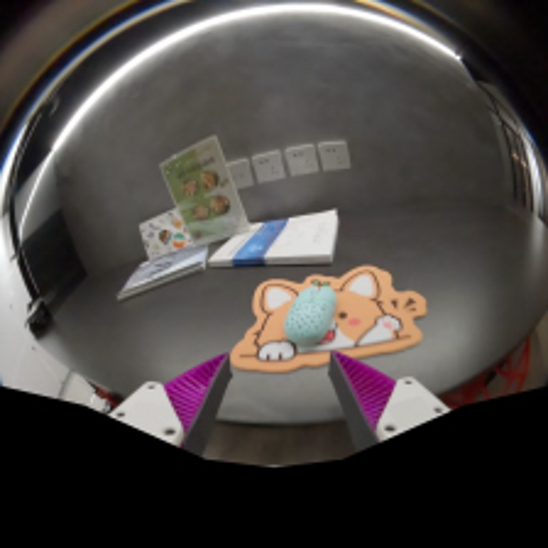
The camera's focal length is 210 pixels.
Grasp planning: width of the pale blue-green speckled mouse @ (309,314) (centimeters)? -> About 5.8 centimeters across.
